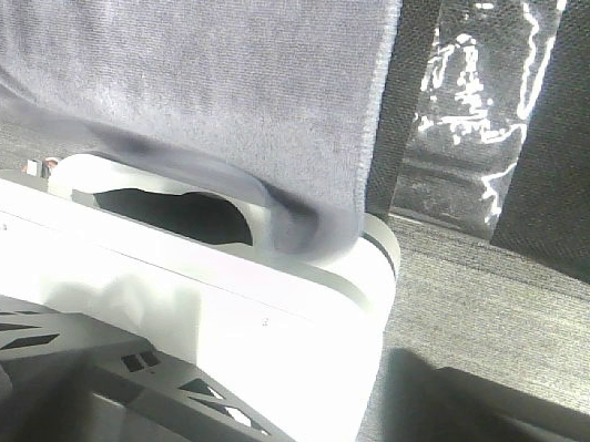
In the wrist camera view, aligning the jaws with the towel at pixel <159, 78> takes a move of 3.4 cm left and 5.2 cm up.
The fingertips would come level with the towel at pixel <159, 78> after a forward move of 18.9 cm.
